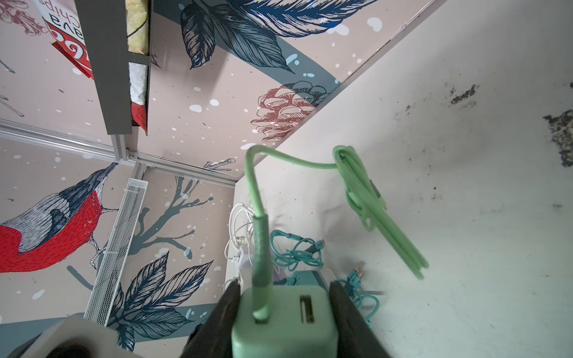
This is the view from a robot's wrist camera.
the mint green plug at (283, 322) / the spot at pixel (489, 204) distance (centimetres): 24
depth order the mint green plug at (283, 322) vs the spot at pixel (523, 159) - farther: spot at pixel (523, 159)
range the spot at pixel (356, 66) to the spot at pixel (218, 137) (centimetres): 45
depth of the spot at pixel (183, 82) (centimetres): 48
Distance (the spot at pixel (183, 82), the spot at pixel (386, 257)) (centimetres): 53
measured depth of the spot at pixel (218, 137) (centimetres): 66
